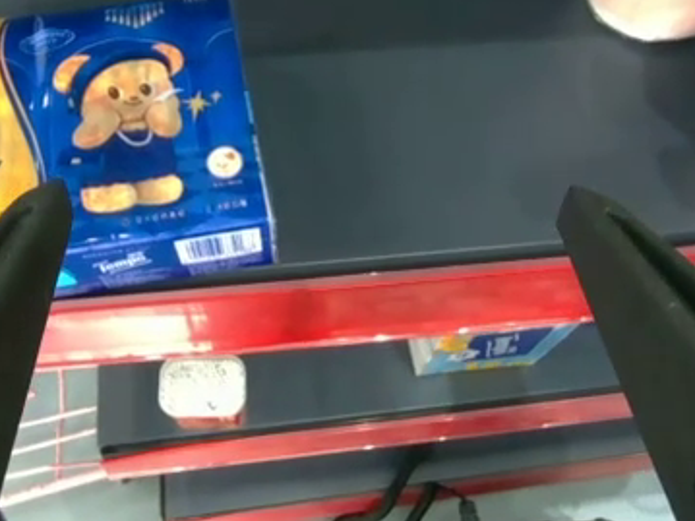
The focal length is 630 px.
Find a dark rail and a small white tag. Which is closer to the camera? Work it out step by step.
Dark rail: pixel (312, 419), depth ≈ 68.3 cm
Small white tag: pixel (200, 388), depth ≈ 60.4 cm
Compare the depths: 60.4 < 68.3
Answer: small white tag
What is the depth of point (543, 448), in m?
1.052
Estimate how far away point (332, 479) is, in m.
1.035
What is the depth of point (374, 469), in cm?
103.8
